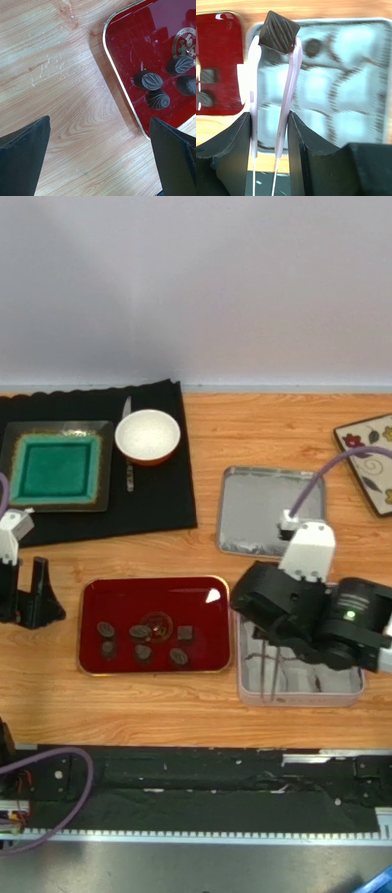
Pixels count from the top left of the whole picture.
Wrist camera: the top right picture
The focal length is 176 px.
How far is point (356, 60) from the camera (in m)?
0.243
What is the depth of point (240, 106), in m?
0.302
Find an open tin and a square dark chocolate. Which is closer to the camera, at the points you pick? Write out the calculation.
Open tin: pixel (387, 82), depth ≈ 23.1 cm
Square dark chocolate: pixel (279, 26), depth ≈ 12.5 cm
Comparison: 12.5 < 23.1
Answer: square dark chocolate
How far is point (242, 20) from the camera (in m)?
0.285
